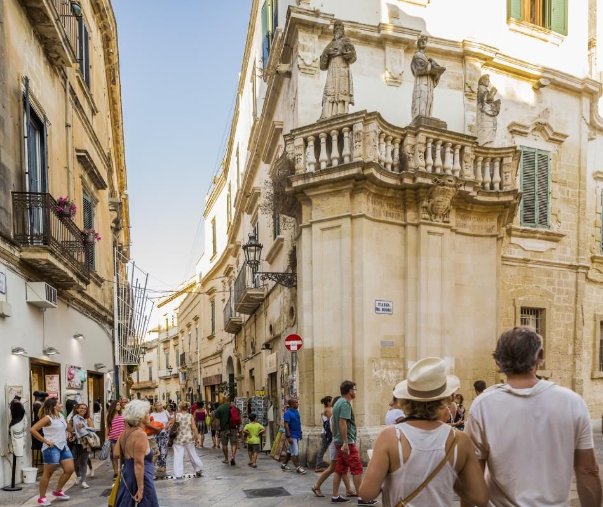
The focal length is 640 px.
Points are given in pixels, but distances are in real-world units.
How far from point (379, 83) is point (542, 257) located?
20.8 ft

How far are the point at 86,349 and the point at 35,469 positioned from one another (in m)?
7.03

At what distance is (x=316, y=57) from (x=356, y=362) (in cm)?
727

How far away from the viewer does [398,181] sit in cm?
1307

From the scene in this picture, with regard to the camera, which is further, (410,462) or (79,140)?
(79,140)

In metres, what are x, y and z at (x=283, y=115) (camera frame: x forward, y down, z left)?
(17.16, -3.71, 0.48)

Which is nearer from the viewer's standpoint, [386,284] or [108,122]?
[386,284]

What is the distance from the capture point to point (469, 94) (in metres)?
16.4

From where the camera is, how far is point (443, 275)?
44.2ft

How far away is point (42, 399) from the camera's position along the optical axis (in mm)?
11416

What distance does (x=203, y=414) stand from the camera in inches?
920

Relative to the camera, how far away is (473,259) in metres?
14.4

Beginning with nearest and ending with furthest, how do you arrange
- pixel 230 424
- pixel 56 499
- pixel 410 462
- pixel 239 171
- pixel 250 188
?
pixel 410 462 → pixel 56 499 → pixel 230 424 → pixel 250 188 → pixel 239 171

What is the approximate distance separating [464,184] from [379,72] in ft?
12.9

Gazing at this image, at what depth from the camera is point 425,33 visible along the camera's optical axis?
637 inches

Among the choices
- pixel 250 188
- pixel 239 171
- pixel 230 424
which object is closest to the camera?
pixel 230 424

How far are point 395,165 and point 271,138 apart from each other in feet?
20.2

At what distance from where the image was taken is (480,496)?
9.49 feet

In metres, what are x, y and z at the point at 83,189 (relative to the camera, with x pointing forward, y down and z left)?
(18.05, -1.82, 6.17)

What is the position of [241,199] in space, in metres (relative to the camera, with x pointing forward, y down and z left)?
(26.07, -2.21, 2.44)

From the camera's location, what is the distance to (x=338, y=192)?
1271 cm

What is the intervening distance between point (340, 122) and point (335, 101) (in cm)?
75

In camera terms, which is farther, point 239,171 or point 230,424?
point 239,171
